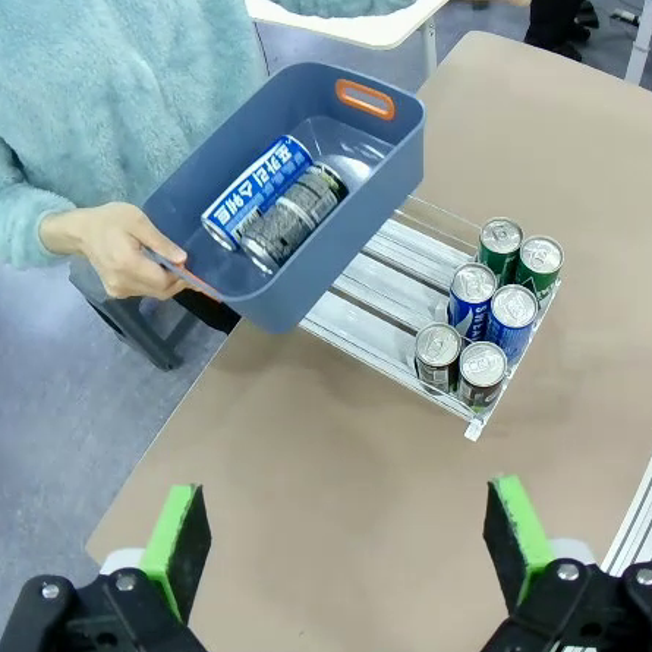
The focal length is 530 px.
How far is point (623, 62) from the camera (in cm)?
207.1
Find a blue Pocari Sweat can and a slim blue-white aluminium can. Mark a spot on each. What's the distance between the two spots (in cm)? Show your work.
Blue Pocari Sweat can: at (282, 164), depth: about 55.9 cm
Slim blue-white aluminium can: at (473, 279), depth: about 57.6 cm
Offset in the image plane: about 24.7 cm
Depth offset = 57.6 - 55.9 = 1.7 cm
Straight-line distance = sqrt(offset in the image plane^2 + depth offset^2) = sqrt(24.7^2 + 1.7^2) = 24.8 cm
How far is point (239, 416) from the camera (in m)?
0.70
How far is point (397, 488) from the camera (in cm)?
63.3
